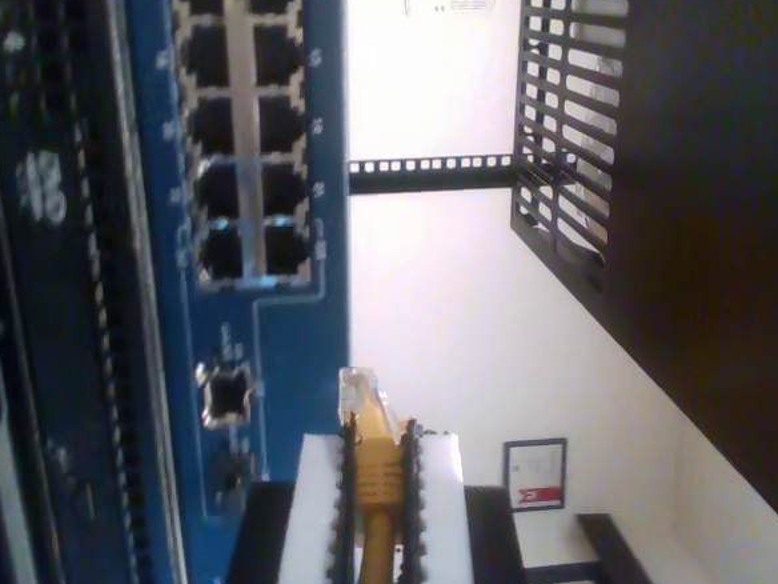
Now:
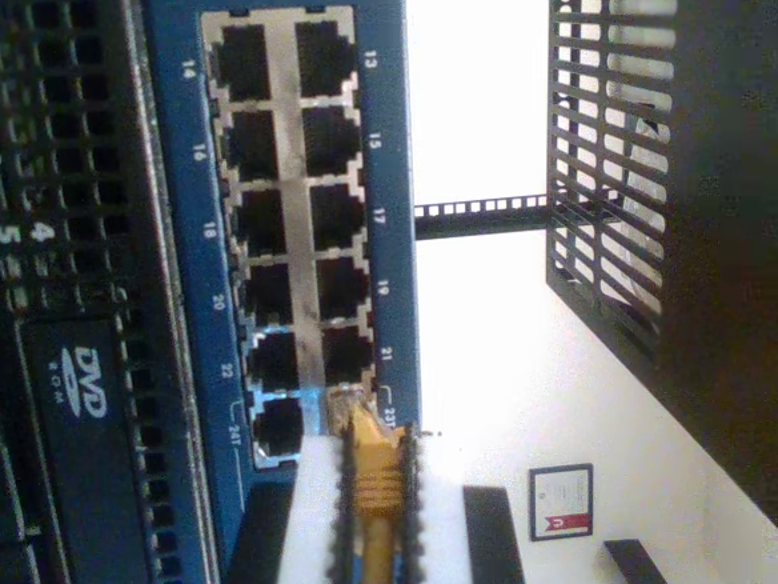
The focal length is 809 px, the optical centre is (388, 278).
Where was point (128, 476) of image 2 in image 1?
[85, 279]
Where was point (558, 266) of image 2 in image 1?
[523, 211]
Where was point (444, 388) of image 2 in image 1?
[425, 359]
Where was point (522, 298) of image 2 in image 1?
[506, 272]
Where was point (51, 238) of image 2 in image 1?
[21, 48]
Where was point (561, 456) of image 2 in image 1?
[537, 430]
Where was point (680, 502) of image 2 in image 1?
[651, 479]
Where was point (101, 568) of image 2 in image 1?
[60, 363]
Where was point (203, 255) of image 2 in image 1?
[156, 84]
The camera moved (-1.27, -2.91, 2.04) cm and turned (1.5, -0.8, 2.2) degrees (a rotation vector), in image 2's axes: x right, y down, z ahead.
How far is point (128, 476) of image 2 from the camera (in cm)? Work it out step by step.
Match in image 1: (85, 279)
Lens distortion: small
With the camera's turn undone = (85, 279) rotated by (-1.5, 0.8, -2.2) degrees = (98, 311)
Parallax in y = 311 - 476 = -165 px
Pixels from centre = 311 - 278 = 33 px
Depth = (focal length * move down - pixels from centre * move ahead) / parallax = (809 * (-2.91) - 33 * 2.04) / (-165) = (-2354.19 - 67.32) / (-165) = -2421.51 / (-165) = 14.7 cm
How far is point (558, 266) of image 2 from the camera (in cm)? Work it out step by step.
Match in image 1: (523, 211)
Lens distortion: small
With the camera's turn undone = (523, 211) rotated by (-1.5, 0.8, -2.2) degrees = (532, 227)
Parallax in y = 227 - 266 = -39 px
Pixels from centre = 227 - 278 = -51 px
Depth = (focal length * move down - pixels from centre * move ahead) / parallax = (809 * (-2.91) - (-51) * 2.04) / (-39) = (-2354.19 - (-104.04)) / (-39) = -2250.15 / (-39) = 57.7 cm
